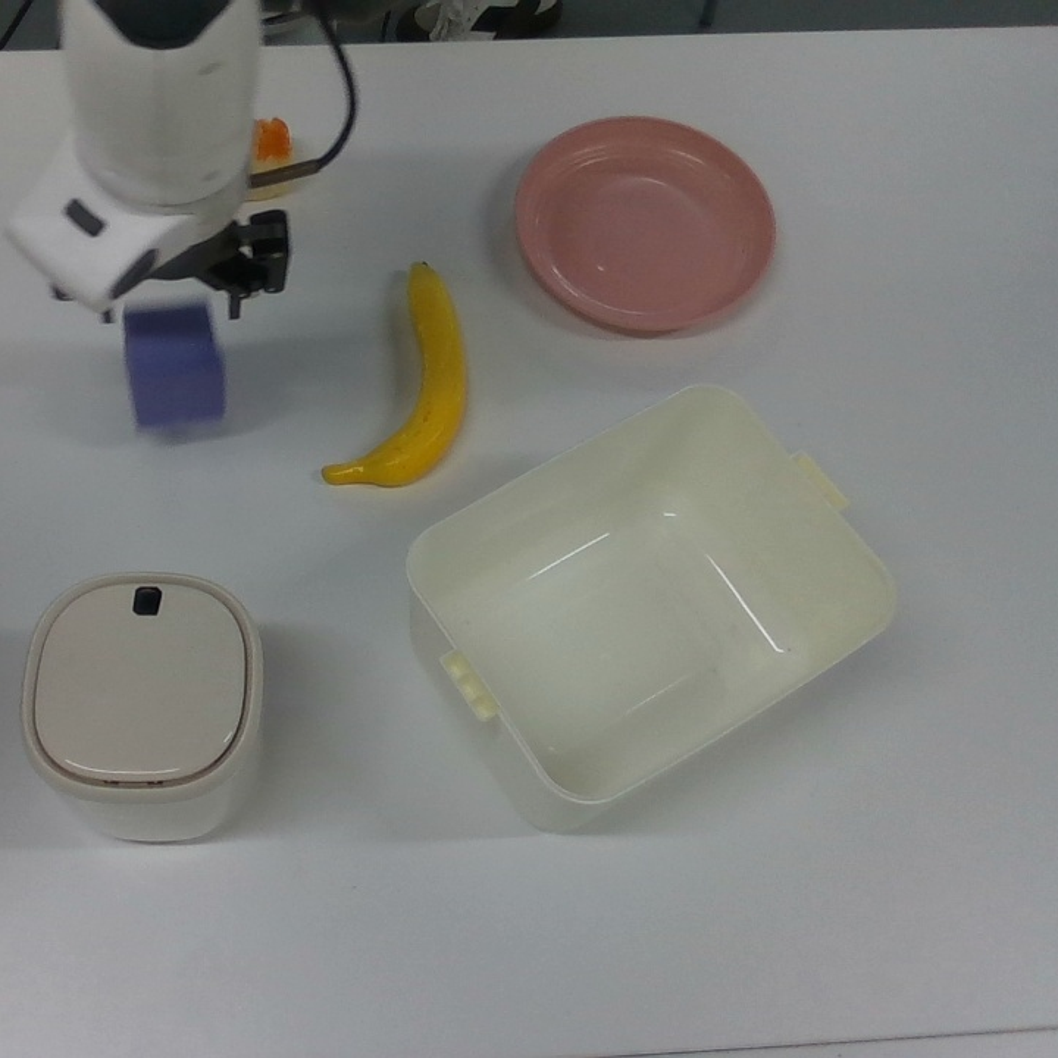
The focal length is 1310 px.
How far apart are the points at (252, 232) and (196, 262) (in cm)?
6.0
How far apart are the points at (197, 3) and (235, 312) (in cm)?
33.6
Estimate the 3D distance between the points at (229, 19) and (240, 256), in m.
0.287
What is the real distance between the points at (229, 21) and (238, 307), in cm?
33.1
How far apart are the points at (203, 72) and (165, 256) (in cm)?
14.0
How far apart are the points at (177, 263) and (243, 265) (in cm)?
10.9
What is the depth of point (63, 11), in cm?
53.8
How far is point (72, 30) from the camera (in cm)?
53.4
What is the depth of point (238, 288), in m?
0.808
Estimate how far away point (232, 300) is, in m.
0.827
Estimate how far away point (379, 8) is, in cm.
62.2
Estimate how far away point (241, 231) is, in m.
0.760
